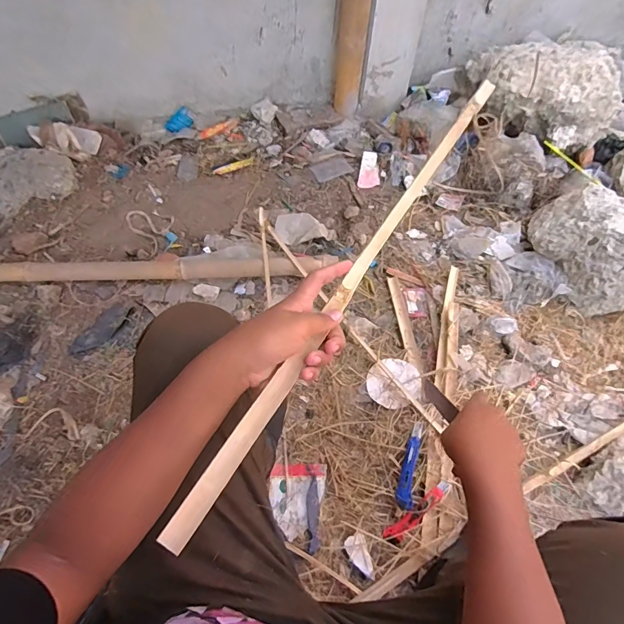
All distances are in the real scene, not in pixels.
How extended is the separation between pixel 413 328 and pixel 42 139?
1.263m

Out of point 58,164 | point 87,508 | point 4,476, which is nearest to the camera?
point 87,508

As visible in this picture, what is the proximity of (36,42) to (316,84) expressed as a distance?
0.845m

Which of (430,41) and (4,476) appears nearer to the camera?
(4,476)

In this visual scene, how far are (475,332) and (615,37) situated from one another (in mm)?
1282

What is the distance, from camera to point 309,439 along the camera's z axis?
0.846 meters

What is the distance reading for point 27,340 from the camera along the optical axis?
934 mm

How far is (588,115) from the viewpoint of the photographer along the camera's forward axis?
1.189 meters

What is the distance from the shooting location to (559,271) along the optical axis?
1083mm

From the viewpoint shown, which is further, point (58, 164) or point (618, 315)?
point (58, 164)

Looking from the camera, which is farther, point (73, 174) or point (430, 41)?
point (430, 41)

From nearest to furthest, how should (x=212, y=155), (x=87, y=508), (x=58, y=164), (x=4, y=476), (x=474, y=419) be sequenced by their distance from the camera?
(x=87, y=508), (x=474, y=419), (x=4, y=476), (x=58, y=164), (x=212, y=155)

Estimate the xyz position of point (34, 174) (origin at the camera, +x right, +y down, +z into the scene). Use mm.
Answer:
(-810, -395, 1187)

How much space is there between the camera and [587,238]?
100.4cm

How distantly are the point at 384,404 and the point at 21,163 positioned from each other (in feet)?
4.045

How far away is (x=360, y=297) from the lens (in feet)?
3.518

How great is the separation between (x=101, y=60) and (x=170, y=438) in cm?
136.3

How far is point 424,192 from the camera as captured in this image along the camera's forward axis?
1.312 m

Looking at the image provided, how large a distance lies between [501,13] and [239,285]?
1.237 metres

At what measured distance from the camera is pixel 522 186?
117.8 cm

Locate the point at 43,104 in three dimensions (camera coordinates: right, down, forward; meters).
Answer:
(-0.858, -0.655, 1.315)

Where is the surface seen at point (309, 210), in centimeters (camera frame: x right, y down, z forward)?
(-0.7, -30.8, 127.2)

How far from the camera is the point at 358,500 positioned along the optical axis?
78.0 cm
